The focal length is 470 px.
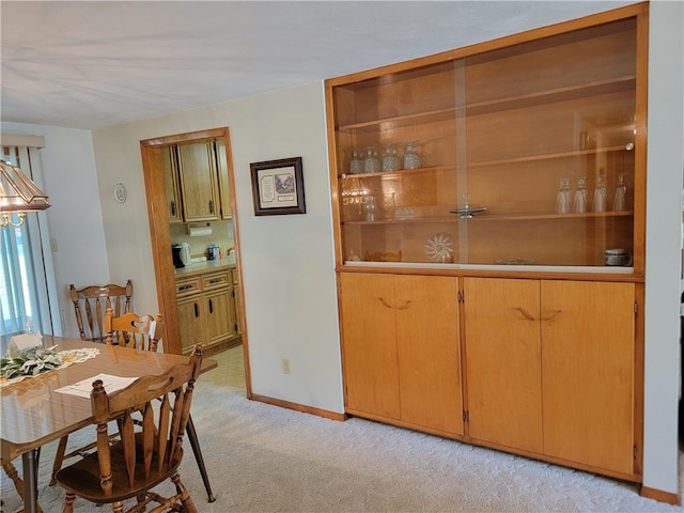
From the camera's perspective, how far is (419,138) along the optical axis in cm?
297

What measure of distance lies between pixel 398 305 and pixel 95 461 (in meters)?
1.80

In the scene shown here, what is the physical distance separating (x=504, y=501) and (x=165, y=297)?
10.1ft

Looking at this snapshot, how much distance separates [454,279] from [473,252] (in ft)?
0.69

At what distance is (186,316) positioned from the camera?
4562 mm

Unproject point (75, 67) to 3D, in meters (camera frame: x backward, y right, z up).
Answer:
(-2.42, -1.38, 0.98)

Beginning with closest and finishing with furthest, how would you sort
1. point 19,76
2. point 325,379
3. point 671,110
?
point 671,110, point 19,76, point 325,379

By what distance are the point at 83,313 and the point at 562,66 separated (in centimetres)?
411

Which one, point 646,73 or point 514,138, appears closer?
point 646,73

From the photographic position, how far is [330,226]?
10.3 feet

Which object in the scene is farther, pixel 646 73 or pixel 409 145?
pixel 409 145

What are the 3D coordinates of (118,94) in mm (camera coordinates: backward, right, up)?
(-3035, -1453, 1051)

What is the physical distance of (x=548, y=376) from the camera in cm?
249

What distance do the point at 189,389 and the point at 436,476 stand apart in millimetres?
1444

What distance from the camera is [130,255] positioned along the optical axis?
4.21 meters

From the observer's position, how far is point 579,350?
7.84 ft

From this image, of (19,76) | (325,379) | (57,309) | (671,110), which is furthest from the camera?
(57,309)

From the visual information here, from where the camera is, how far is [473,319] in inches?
106

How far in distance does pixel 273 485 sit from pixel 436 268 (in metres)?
1.53

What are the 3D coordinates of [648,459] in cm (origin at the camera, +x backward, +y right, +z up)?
(-225, 148, -98)

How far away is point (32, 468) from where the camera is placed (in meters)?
1.83

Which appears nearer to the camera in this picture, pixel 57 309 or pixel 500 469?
pixel 500 469

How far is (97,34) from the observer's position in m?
2.00
